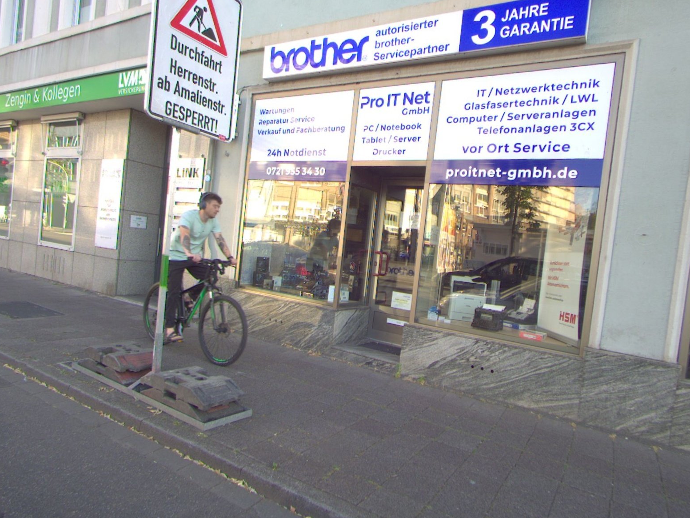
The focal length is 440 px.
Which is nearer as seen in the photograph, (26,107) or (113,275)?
(113,275)

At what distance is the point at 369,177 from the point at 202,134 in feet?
8.24

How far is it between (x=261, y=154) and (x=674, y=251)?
500 cm

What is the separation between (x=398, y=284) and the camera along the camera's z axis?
886 centimetres

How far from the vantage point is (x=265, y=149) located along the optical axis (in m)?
6.28

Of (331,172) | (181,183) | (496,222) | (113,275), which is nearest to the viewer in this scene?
(331,172)

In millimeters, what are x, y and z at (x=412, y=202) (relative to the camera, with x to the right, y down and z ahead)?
(1772, -1403, 11424)

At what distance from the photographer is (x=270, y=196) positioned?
6895 millimetres

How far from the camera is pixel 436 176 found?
190 inches

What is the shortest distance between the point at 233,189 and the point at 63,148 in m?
4.89

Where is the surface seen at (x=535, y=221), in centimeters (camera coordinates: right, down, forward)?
(674, -128, 1520)

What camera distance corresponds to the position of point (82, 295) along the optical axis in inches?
323

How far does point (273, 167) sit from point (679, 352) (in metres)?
5.01

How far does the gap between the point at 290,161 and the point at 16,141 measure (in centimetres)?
809

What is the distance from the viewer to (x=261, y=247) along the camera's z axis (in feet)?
22.5

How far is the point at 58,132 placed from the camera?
981cm

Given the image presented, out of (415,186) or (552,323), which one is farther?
(415,186)

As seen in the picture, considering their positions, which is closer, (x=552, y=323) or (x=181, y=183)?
(x=552, y=323)

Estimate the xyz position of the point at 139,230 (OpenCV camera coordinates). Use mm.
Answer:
(-3769, -508, 8290)

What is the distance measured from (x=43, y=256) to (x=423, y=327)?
862cm

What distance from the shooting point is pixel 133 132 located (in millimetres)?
8090

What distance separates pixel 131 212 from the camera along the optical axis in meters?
8.15

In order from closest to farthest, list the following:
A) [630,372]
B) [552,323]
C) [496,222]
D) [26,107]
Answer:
[630,372]
[552,323]
[26,107]
[496,222]
